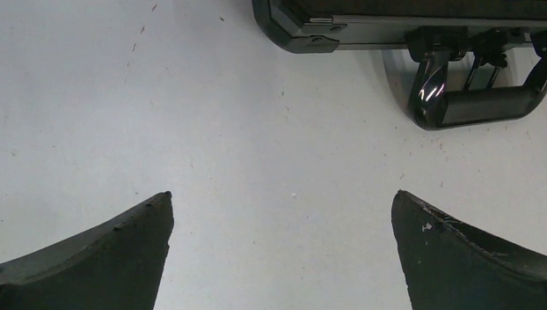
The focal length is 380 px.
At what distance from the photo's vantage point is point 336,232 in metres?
0.238

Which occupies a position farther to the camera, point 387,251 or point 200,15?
point 387,251

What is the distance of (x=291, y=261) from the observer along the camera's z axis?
0.739ft

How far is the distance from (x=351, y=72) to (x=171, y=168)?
13.5 centimetres

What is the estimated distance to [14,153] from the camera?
183 millimetres

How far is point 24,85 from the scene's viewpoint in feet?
0.619

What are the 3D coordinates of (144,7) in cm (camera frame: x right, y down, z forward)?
(-7.2, -8.3, 21.4)

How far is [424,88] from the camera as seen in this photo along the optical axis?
0.794 ft

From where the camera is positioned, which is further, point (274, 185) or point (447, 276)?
point (274, 185)

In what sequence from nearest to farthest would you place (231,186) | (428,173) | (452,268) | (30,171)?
(452,268), (30,171), (231,186), (428,173)

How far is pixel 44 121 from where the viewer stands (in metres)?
0.190

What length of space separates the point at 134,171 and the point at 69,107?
45 millimetres

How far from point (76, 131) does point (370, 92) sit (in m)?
0.183

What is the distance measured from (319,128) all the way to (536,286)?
185mm

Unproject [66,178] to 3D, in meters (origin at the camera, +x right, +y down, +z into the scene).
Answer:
(-0.103, 0.012, 0.190)

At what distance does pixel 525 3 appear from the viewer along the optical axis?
0.813ft

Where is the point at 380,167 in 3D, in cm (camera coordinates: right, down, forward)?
(7.3, 0.9, 25.6)

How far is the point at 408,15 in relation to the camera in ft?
0.694

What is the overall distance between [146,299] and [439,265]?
0.090m

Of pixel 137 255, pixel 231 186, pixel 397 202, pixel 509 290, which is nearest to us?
pixel 509 290

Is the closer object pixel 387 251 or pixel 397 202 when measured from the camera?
pixel 397 202

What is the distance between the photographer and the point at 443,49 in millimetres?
229

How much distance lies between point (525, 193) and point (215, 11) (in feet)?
0.916
